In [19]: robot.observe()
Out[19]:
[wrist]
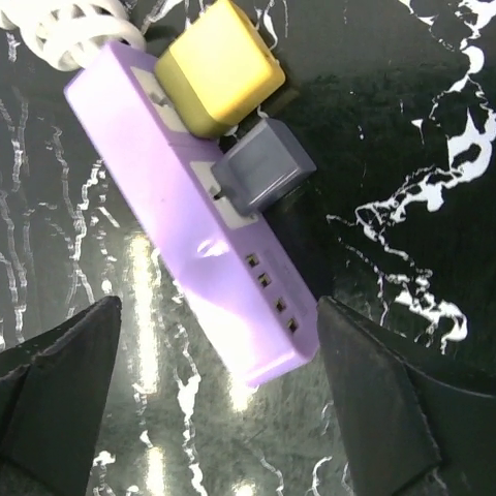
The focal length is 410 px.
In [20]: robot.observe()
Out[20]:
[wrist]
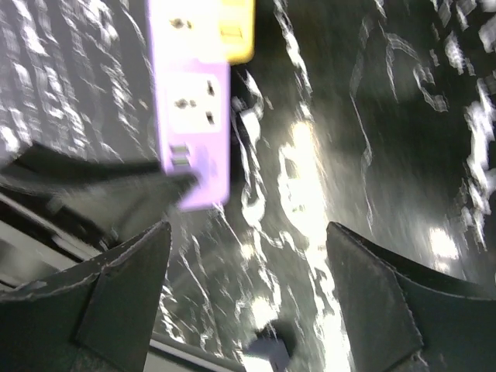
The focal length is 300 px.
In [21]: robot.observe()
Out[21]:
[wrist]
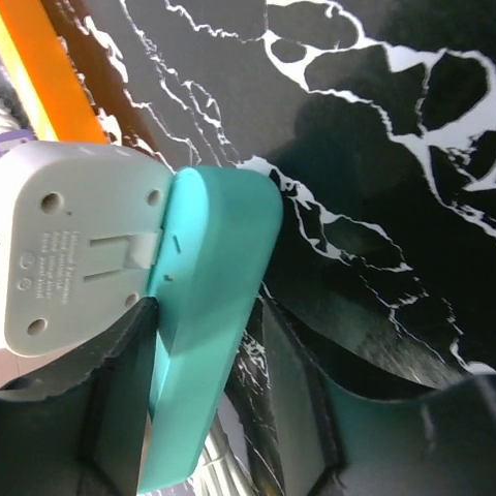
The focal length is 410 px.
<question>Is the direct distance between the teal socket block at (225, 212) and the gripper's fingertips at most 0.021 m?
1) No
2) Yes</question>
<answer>1</answer>
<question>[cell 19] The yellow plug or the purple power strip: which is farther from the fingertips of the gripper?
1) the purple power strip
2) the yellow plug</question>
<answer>2</answer>
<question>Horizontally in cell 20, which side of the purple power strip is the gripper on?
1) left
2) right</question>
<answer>2</answer>
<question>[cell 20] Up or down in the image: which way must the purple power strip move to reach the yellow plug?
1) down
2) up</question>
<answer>2</answer>
